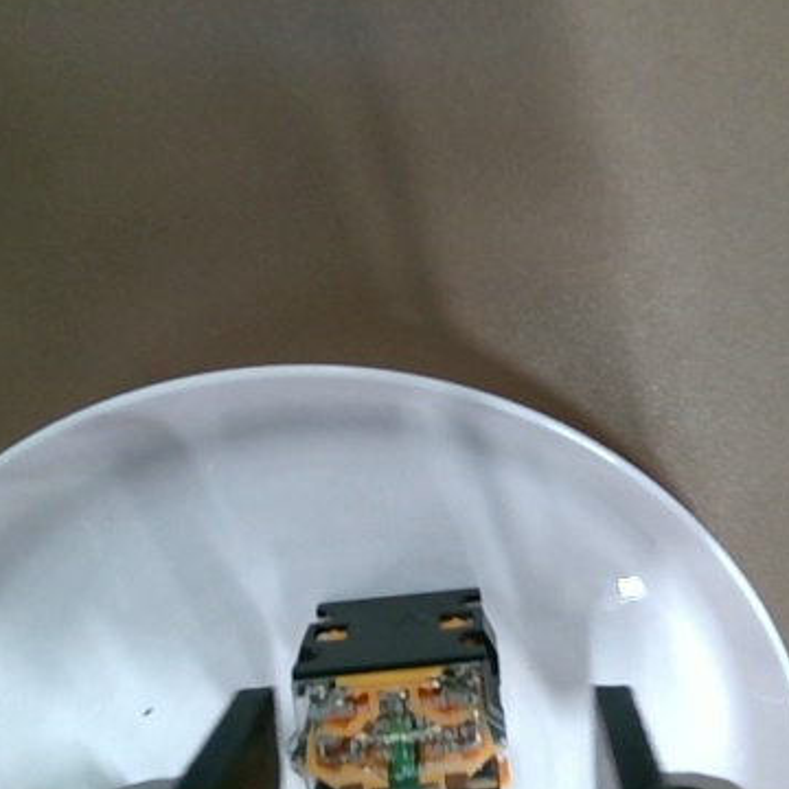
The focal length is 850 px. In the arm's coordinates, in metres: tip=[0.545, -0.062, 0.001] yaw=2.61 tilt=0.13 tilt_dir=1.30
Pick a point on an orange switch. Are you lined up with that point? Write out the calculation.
Orange switch: at (404, 730)
Where the gripper would land: (433, 724)
Gap right in the picture ≈ -0.004 m
Gap up in the picture ≈ 0.015 m
Picture right, in the arm's axes = (cos(yaw), sin(yaw)) = (cos(2.61), sin(2.61)) = (-0.862, 0.507)
Picture up, in the arm's axes = (-sin(yaw), cos(yaw)) = (-0.507, -0.862)
Move = gap right * picture right + gap up * picture up = -0.004 * (-0.862, 0.507) + 0.015 * (-0.507, -0.862) = (-0.004, -0.015) m
Target = tip + move = (0.545, -0.062) + (-0.004, -0.015) = (0.541, -0.077) m
Length of the move = sqrt((-0.004)^2 + (-0.015)^2) = 0.016 m
Lined up (within 0.02 m)? 0.016 < 0.02, so yes
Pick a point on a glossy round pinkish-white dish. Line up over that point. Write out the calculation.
Glossy round pinkish-white dish: at (66, 588)
Where the gripper would land: (433, 724)
Gap right in the picture ≈ -0.067 m
Gap up in the picture ≈ 0.030 m
Picture right, in the arm's axes = (cos(yaw), sin(yaw)) = (cos(2.61), sin(2.61)) = (-0.862, 0.507)
Picture up, in the arm's axes = (-sin(yaw), cos(yaw)) = (-0.507, -0.862)
Move = gap right * picture right + gap up * picture up = -0.067 * (-0.862, 0.507) + 0.030 * (-0.507, -0.862) = (0.043, -0.060) m
Target = tip + move = (0.545, -0.062) + (0.043, -0.060) = (0.588, -0.122) m
Length of the move = sqrt(0.043^2 + (-0.060)^2) = 0.074 m
Already lined up (within 0.02 m)? 0.074 >= 0.02, so no
